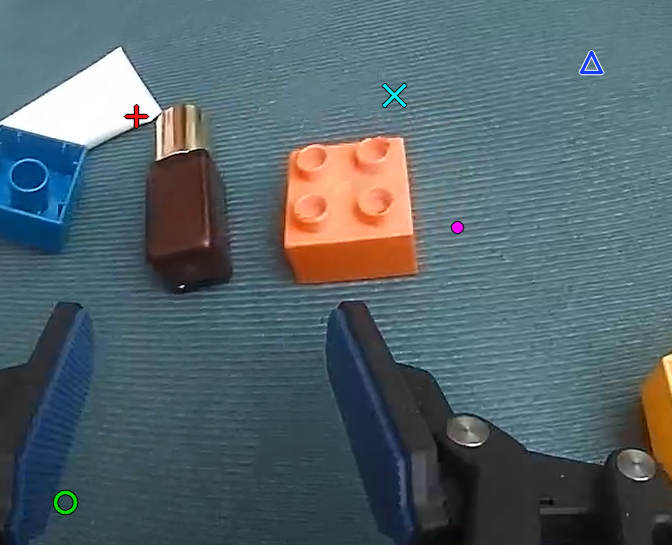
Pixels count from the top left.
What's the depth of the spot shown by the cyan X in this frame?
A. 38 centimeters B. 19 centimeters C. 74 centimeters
B
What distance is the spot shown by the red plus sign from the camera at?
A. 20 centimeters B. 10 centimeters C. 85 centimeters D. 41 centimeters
A
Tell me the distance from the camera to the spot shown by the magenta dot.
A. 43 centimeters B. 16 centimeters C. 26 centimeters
B
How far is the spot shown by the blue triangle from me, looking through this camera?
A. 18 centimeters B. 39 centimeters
A
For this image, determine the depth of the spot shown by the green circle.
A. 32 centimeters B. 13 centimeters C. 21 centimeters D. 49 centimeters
B
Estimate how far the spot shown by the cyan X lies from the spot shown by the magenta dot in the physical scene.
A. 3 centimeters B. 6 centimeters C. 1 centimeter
B
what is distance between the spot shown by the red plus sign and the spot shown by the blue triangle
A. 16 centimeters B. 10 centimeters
A
